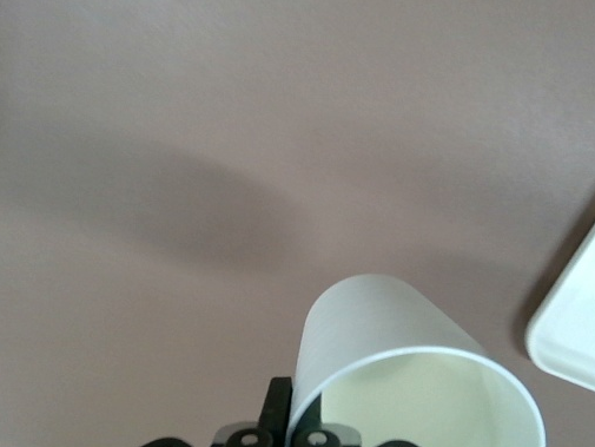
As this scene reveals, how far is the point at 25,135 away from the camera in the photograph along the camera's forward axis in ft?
0.993

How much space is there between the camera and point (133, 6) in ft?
0.913

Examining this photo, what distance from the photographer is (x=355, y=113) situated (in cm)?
29.0

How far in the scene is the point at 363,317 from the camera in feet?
0.491

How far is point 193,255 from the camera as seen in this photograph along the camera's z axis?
32.2 cm

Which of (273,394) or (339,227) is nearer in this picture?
(273,394)

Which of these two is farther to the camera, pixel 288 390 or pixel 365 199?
pixel 365 199

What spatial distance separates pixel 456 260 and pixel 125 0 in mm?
265

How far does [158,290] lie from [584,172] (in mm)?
304

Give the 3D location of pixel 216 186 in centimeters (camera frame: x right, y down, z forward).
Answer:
(-5.3, -2.4, 30.7)

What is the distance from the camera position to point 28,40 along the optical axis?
0.940 ft

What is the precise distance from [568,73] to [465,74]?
6.4 cm

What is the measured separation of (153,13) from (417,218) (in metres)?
0.207

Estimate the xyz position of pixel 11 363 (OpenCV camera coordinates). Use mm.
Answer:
(-219, 108, 354)

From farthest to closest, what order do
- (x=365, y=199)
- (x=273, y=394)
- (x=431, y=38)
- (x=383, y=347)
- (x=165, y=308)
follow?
1. (x=165, y=308)
2. (x=365, y=199)
3. (x=431, y=38)
4. (x=273, y=394)
5. (x=383, y=347)

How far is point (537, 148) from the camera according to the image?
0.290 m

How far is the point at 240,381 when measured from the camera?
35.0cm
